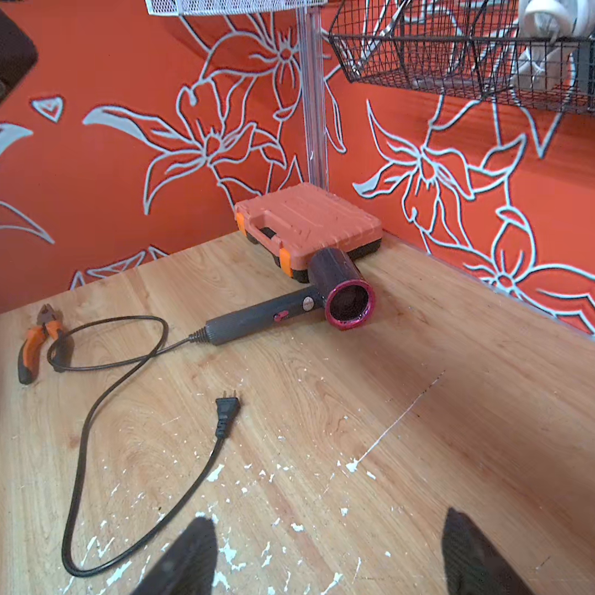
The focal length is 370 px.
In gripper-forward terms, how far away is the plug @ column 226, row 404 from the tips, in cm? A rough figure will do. 28cm
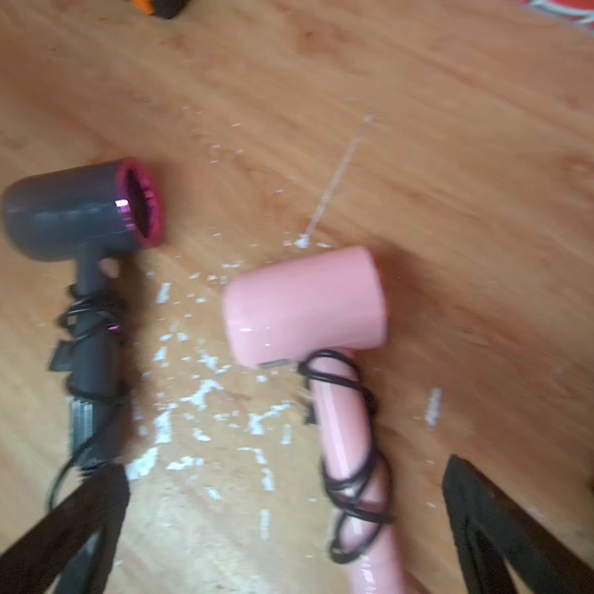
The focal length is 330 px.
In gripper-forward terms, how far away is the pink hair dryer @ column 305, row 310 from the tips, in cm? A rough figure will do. 14cm
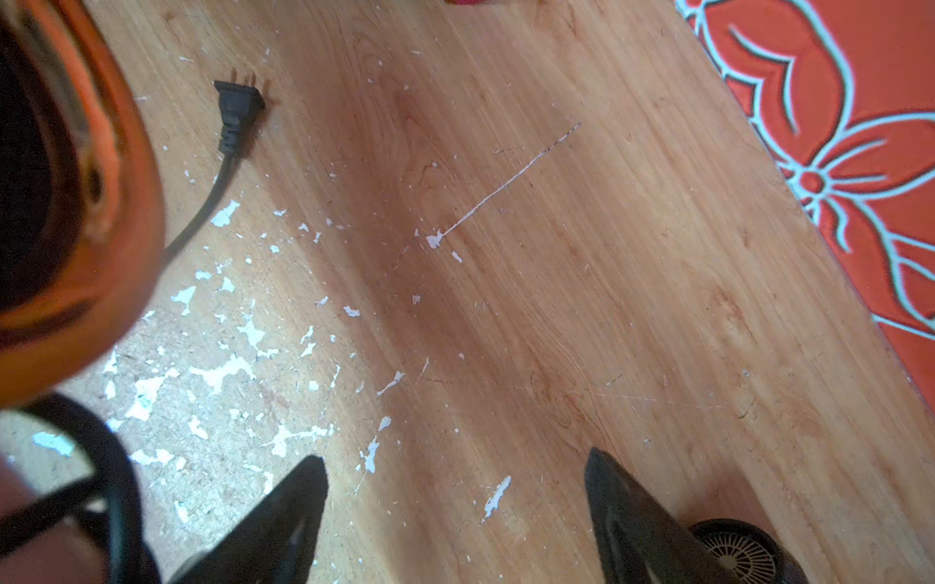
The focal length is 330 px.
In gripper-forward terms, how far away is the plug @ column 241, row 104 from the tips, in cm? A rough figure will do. 18cm
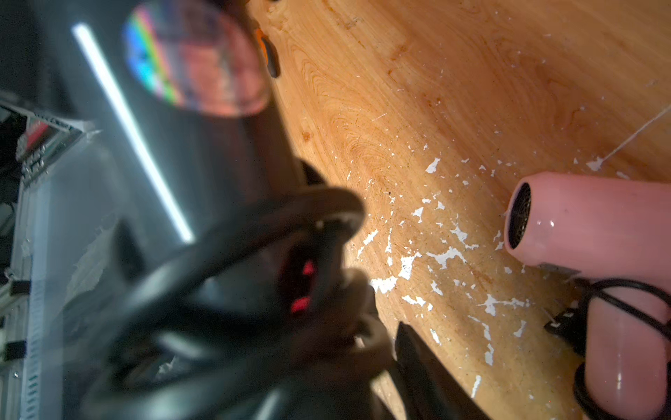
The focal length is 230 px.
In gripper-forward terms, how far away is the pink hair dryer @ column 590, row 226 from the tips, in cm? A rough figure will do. 7cm
